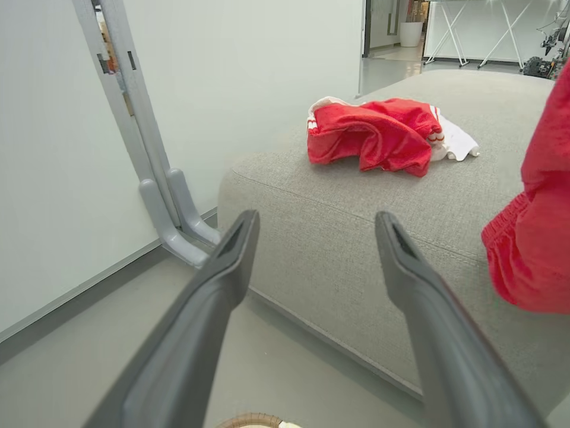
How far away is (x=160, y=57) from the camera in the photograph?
0.616 m

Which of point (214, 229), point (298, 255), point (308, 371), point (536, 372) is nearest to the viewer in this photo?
point (536, 372)

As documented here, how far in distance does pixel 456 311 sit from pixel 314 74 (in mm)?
1082

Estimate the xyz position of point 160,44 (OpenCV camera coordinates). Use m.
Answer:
(-0.260, -0.353, 0.605)

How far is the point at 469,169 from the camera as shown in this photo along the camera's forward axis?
13.86 inches

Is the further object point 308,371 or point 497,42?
point 497,42

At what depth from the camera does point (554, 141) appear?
0.143 metres

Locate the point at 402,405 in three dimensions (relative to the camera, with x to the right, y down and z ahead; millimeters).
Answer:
(190, 309, 457)

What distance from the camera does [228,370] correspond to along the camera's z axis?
535 millimetres

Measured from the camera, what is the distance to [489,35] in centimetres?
281.5

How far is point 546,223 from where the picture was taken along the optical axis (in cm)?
16.6

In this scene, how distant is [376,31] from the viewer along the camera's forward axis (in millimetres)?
4054

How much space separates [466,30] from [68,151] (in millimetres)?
3911

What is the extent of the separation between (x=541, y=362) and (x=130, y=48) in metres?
0.784

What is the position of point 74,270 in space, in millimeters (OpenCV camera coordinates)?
(-434, 116, 626)

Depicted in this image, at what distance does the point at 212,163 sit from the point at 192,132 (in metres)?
0.105

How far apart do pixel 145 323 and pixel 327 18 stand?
3.487 feet

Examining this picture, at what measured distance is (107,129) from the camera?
588 mm

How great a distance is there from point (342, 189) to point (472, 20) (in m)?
3.784

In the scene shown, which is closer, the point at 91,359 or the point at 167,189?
the point at 91,359

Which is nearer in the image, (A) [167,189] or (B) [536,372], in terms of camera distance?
(B) [536,372]

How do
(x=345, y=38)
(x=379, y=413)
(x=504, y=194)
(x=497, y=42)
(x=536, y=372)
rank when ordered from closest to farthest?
(x=536, y=372)
(x=504, y=194)
(x=379, y=413)
(x=345, y=38)
(x=497, y=42)

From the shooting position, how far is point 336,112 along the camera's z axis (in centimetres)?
33.9
